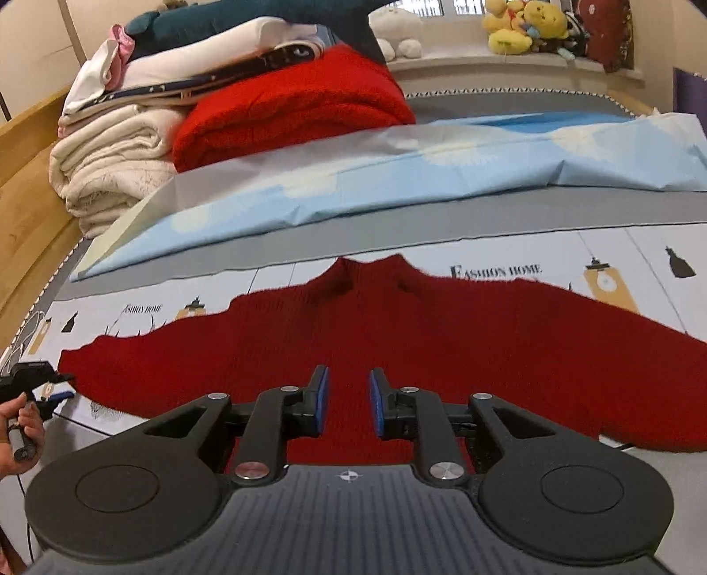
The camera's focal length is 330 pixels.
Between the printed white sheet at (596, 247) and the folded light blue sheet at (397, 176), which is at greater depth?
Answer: The folded light blue sheet.
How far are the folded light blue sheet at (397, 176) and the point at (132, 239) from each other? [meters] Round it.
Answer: 0.69 meters.
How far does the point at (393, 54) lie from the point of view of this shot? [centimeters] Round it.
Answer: 94 centimeters.
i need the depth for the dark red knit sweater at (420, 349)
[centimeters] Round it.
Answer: 34 centimeters.
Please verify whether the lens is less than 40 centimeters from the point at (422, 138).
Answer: No.
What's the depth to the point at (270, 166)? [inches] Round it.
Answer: 28 inches.
